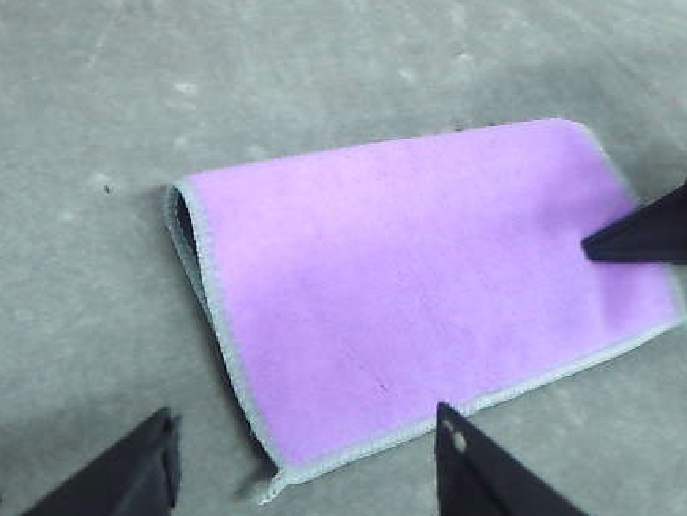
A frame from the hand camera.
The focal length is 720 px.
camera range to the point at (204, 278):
27.4 centimetres
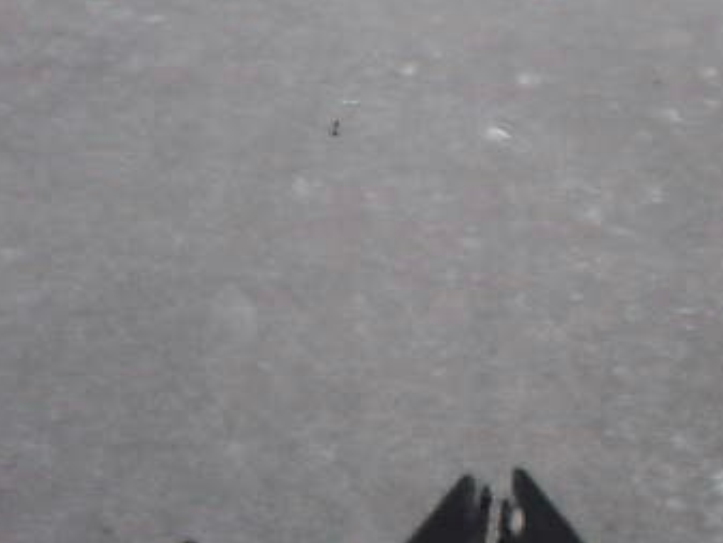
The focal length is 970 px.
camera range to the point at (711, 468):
28.6 centimetres
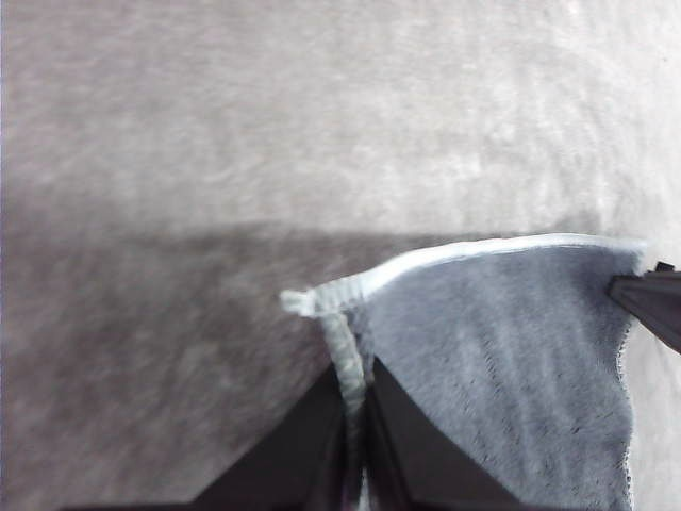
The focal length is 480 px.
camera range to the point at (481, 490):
7.0 centimetres
